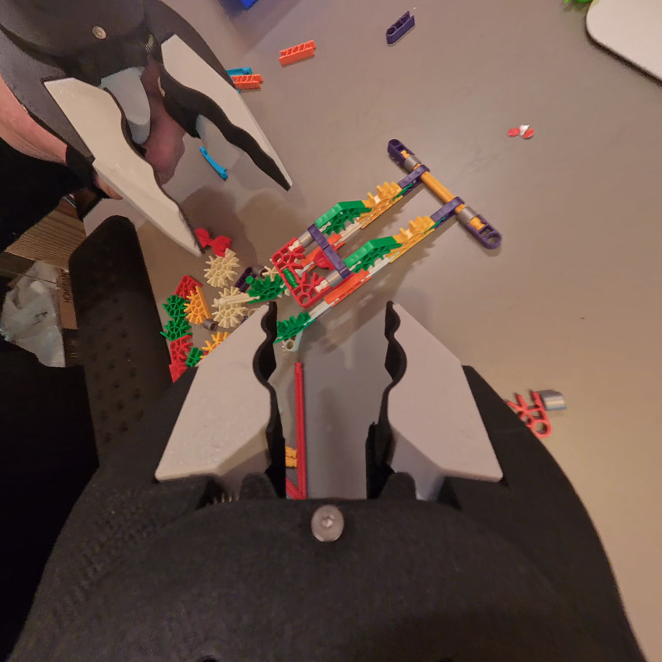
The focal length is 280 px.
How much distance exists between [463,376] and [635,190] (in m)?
0.175

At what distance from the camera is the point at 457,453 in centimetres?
6.5

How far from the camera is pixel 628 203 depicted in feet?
0.516

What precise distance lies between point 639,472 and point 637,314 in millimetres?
80

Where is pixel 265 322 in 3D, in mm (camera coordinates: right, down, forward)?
(-27, -4, 115)

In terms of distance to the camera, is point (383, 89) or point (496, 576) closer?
point (496, 576)

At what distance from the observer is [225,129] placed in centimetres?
18.4

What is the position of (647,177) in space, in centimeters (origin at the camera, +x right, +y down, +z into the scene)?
(17.7, -8.6, 15.6)

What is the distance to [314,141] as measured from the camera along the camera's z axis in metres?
0.250

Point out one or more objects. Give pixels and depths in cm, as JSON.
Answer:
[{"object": "grey spacer", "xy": [553, 400], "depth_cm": 14.8}, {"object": "red rod", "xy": [299, 422], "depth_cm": 20.5}]

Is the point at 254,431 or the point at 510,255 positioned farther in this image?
the point at 510,255

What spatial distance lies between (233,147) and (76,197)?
0.339 m

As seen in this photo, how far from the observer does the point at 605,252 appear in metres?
0.157

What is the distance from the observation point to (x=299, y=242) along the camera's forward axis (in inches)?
7.44

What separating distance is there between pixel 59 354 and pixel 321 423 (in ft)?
7.307

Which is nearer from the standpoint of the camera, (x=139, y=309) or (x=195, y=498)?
(x=195, y=498)

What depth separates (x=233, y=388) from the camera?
0.082 metres

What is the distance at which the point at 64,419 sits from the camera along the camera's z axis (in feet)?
0.867
